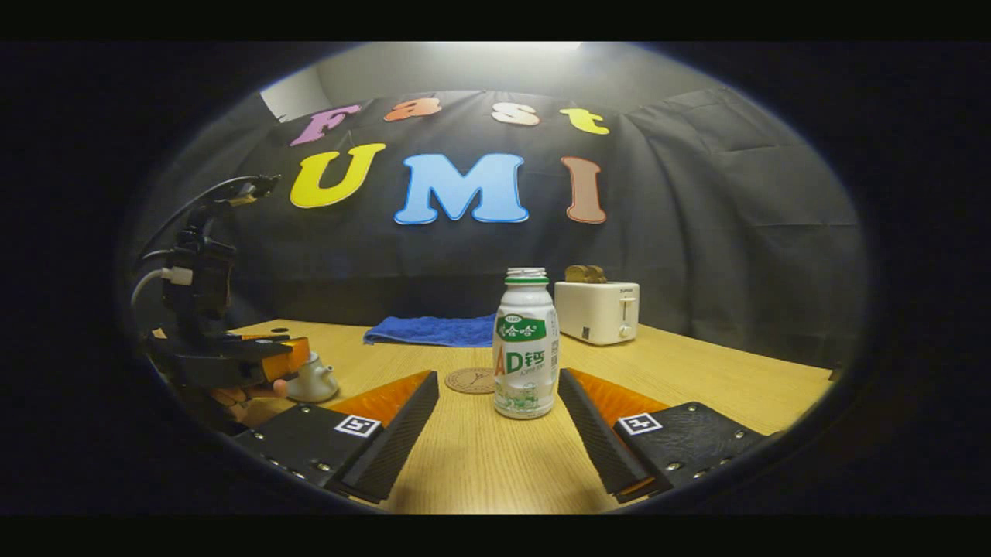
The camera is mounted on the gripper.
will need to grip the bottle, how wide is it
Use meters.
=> 0.061 meters
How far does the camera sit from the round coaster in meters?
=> 0.327 meters
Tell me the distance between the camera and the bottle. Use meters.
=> 0.217 meters
